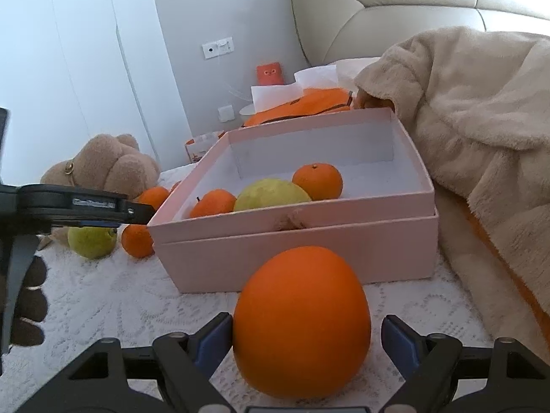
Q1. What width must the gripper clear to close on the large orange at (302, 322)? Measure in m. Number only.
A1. 0.054

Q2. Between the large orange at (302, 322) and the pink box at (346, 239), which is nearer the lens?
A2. large orange

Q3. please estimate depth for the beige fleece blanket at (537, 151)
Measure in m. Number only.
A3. 0.120

